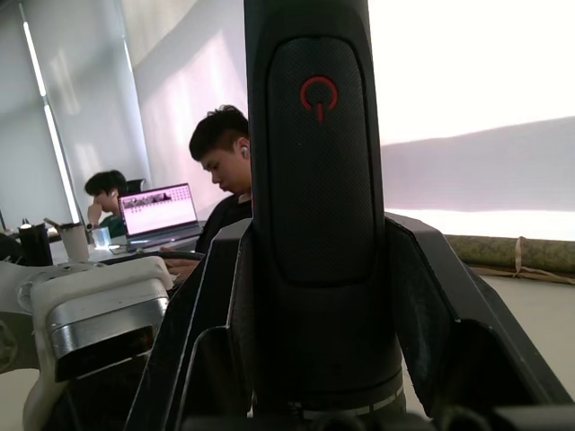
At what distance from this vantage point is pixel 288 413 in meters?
0.08

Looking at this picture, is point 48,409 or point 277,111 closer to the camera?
point 277,111

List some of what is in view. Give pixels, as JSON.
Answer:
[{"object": "laptop", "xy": [160, 211]}]

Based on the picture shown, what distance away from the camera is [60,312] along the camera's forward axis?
133 millimetres

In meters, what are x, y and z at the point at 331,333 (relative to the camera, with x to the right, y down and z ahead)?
(0.010, 0.027, 0.077)

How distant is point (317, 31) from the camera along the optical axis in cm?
7.5

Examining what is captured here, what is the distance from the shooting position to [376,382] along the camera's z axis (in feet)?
0.26

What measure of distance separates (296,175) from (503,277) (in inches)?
21.97

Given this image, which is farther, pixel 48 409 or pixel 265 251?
pixel 48 409

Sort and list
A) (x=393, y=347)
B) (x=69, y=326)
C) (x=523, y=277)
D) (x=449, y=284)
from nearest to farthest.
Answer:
(x=449, y=284), (x=393, y=347), (x=69, y=326), (x=523, y=277)

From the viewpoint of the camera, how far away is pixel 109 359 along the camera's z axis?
0.441ft

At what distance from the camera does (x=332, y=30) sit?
2.98 inches

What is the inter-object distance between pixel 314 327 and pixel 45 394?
5.04 inches

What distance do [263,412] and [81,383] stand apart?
0.302ft

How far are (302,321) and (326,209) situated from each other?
0.99 inches

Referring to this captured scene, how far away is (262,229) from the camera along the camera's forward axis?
0.08 metres

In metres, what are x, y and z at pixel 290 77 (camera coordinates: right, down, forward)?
(0.001, -0.029, 0.076)

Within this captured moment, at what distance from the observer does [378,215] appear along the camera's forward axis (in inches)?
3.11
